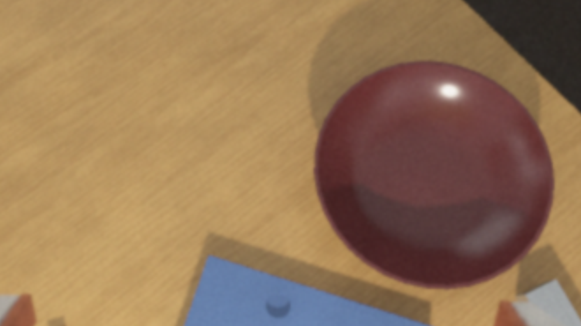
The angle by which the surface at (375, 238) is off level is 37°.
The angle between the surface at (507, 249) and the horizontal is 54°.
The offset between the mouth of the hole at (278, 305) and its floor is 0.5 centimetres.
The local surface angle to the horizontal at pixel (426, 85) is 48°.
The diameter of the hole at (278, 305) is 1.8 centimetres.
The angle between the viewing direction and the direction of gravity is 18°.
